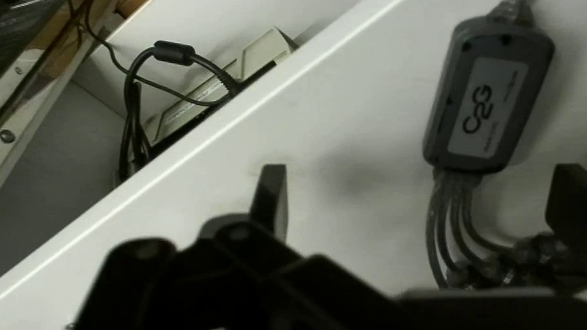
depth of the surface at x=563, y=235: 145 mm
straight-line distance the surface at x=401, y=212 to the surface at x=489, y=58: 74 mm
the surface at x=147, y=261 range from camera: 105 mm
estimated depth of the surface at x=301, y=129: 167 mm
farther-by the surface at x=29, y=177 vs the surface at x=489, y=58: 252 mm
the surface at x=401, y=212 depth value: 189 mm
